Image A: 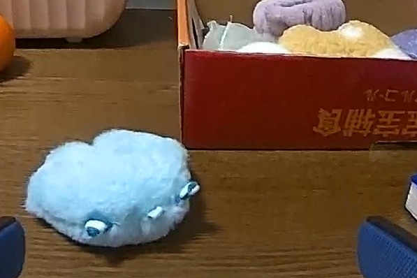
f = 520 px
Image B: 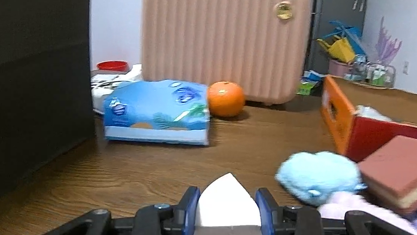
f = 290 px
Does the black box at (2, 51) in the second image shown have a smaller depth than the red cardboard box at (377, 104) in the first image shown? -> Yes.
